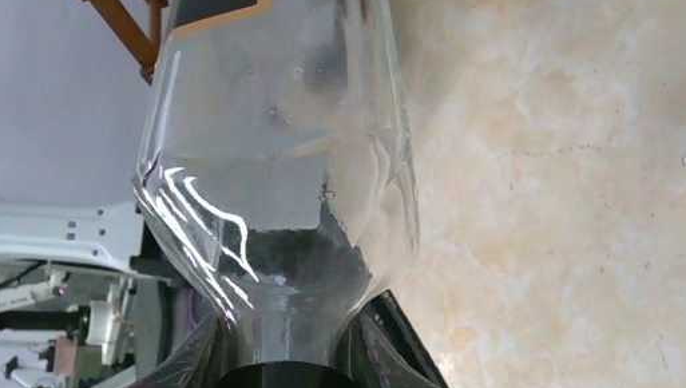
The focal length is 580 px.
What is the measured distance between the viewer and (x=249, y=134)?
131 mm

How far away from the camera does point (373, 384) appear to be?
0.325ft

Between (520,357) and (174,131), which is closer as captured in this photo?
(174,131)

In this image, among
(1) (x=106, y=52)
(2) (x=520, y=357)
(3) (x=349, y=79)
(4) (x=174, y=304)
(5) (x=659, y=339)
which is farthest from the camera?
(4) (x=174, y=304)

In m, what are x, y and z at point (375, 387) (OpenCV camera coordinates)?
(0.005, 0.033, 0.097)

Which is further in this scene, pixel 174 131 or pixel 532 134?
pixel 532 134

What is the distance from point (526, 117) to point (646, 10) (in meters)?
0.077

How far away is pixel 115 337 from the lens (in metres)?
1.377

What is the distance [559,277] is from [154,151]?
223 millimetres

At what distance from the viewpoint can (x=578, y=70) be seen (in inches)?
11.96

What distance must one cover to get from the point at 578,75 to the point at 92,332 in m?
1.373

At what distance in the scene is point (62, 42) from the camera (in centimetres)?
66.8

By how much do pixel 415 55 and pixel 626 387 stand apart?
0.912ft

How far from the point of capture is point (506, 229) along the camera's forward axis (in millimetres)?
328

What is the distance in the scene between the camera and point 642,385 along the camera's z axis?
241 millimetres

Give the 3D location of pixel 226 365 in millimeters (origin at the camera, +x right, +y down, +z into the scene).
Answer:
(-25, 36, 118)

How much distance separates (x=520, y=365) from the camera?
30.1 centimetres

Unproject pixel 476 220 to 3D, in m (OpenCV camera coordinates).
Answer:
(0.079, 0.016, 0.352)

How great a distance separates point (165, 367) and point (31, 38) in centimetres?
67.5

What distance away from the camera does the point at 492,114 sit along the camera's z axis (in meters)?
0.356

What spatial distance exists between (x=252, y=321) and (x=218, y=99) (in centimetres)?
5.3

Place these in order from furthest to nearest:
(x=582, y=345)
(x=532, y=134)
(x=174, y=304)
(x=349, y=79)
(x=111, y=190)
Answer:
(x=174, y=304), (x=111, y=190), (x=532, y=134), (x=582, y=345), (x=349, y=79)

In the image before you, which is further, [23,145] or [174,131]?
[23,145]
